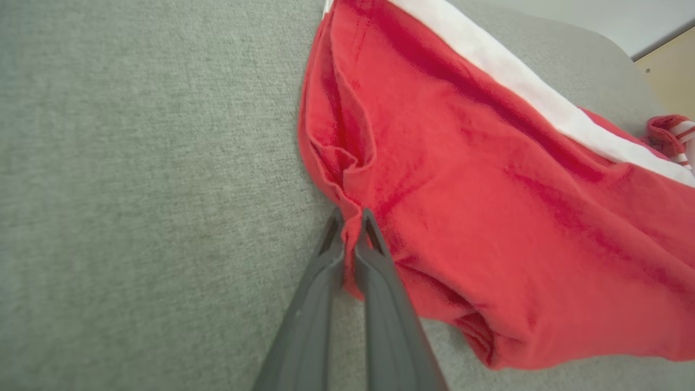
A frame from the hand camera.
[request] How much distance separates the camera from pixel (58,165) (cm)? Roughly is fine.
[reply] I'd say 8 cm.
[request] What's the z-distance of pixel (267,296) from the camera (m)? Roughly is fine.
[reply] Roughly 0.08 m.
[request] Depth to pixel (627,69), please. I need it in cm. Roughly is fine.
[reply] Its depth is about 30 cm.
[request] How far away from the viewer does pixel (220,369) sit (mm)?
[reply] It's about 73 mm away.
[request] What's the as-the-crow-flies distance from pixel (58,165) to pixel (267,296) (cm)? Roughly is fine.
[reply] It comes to 8 cm.
